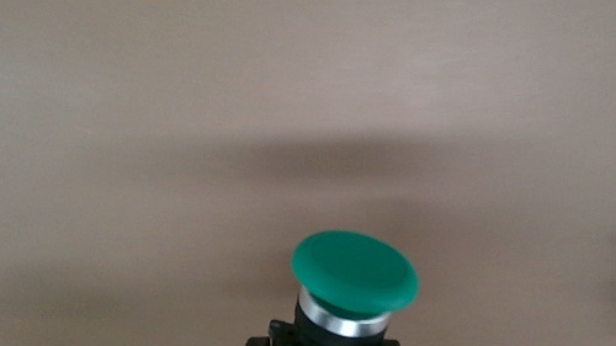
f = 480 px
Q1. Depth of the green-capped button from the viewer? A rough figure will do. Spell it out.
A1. One hundred thirty-eight millimetres.

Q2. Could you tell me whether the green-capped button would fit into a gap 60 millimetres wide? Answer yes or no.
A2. Yes.

